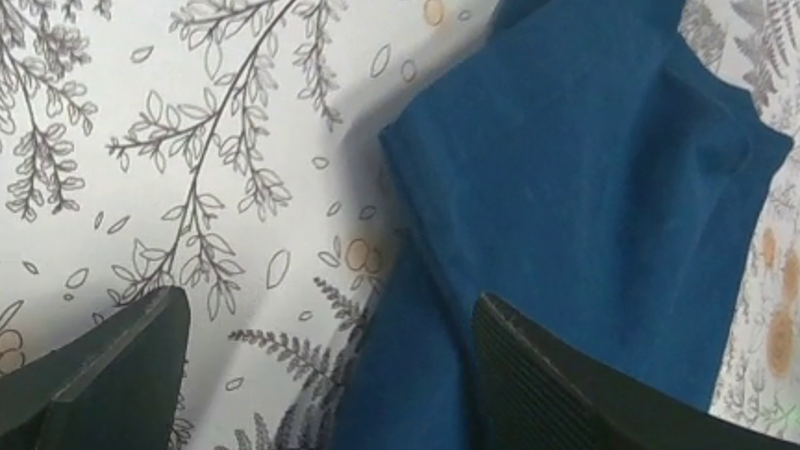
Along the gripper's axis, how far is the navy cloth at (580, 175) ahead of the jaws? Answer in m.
0.070 m ahead.

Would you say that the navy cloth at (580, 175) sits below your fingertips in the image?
No.

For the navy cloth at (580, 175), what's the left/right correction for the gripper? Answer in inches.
3.0 in to the right or so.

